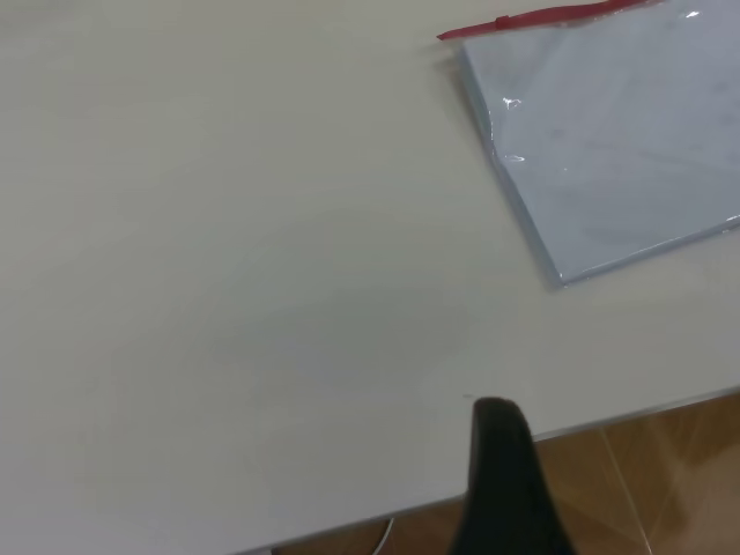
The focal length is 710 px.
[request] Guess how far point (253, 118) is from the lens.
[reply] 589 mm
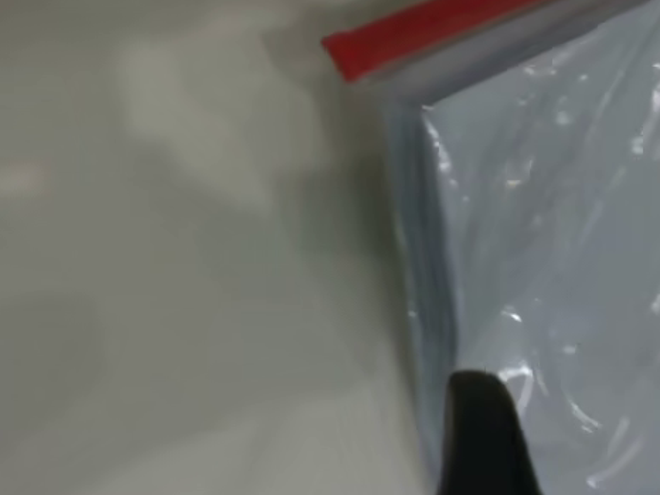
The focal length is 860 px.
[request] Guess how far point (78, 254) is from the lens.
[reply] 207 mm
